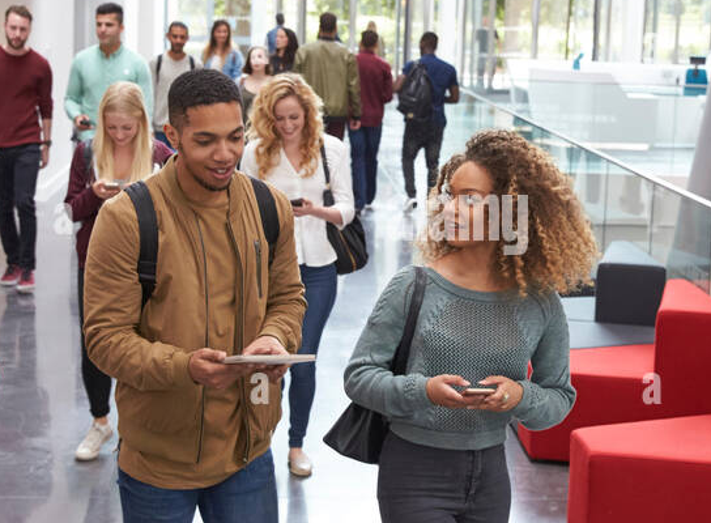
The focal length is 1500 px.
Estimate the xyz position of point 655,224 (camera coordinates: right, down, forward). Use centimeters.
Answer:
(193, -24, 955)

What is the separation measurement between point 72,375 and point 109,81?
272cm

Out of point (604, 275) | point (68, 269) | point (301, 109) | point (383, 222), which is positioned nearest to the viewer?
point (301, 109)

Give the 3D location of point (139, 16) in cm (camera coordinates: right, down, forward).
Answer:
(-403, -458, 2842)

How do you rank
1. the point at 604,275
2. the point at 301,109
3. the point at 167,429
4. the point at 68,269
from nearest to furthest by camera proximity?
1. the point at 167,429
2. the point at 301,109
3. the point at 604,275
4. the point at 68,269

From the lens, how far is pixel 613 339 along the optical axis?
8484 mm

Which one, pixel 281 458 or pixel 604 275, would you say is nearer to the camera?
pixel 281 458

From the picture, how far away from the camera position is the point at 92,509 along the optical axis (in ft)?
21.5

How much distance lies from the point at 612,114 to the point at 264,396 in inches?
600

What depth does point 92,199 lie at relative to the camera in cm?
695

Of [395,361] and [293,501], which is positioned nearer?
[395,361]

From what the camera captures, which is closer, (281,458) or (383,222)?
(281,458)

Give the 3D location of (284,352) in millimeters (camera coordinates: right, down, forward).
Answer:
(-179, 231, 3819)

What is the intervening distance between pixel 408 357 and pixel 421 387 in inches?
5.8

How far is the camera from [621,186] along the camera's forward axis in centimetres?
1069

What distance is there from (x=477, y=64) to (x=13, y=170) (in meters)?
20.3

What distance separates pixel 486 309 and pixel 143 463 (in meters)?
0.96

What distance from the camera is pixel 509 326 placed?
3810 millimetres

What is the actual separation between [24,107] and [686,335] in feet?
18.1

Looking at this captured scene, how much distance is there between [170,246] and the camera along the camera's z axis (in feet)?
12.4

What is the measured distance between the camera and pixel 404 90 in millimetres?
15792

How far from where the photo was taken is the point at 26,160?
11.0 metres

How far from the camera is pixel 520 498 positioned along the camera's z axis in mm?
7027
